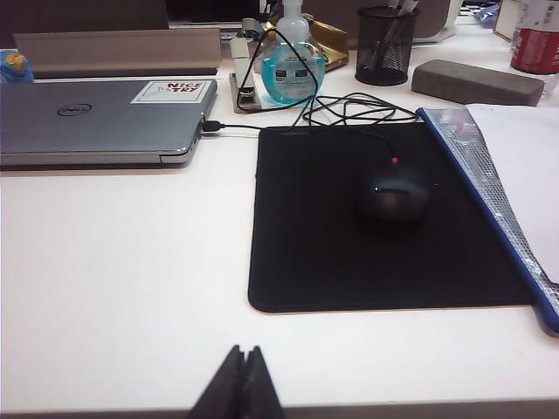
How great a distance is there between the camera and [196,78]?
663 mm

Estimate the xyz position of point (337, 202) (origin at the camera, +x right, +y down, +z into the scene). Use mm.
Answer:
(48, -5, 355)

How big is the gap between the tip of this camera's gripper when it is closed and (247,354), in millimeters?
149

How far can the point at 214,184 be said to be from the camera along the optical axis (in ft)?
1.284

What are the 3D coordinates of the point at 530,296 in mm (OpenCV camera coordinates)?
(163, 58, 264)

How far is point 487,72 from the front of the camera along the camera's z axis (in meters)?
0.544

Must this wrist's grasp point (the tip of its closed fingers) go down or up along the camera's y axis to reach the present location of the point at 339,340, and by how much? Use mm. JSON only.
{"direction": "down", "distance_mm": 44}

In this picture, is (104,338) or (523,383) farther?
(104,338)

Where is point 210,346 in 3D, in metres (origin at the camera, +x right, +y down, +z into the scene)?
(-0.045, 0.084, 0.241)

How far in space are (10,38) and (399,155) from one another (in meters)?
0.770

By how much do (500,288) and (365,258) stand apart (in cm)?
9.1

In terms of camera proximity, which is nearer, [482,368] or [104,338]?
[482,368]

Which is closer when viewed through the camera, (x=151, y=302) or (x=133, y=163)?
(x=151, y=302)

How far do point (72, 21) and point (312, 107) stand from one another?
520 millimetres

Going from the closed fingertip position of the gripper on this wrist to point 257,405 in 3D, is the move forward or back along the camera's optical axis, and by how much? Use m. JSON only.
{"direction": "back", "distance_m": 0.018}

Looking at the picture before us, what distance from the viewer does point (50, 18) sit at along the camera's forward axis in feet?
2.398

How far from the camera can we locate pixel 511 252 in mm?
288

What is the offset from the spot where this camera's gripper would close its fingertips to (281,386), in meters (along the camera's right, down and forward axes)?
(0.007, 0.061, 0.123)

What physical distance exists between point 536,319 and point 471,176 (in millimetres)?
149

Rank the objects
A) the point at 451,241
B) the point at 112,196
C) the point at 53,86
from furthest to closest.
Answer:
1. the point at 53,86
2. the point at 112,196
3. the point at 451,241

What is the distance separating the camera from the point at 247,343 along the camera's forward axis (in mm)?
242

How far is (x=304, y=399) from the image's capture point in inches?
8.38

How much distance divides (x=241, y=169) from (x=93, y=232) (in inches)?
6.01

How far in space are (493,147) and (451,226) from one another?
12.8cm

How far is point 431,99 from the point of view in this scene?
56.5 cm

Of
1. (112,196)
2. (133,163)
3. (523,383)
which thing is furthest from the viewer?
(133,163)

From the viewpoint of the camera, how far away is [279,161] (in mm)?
419
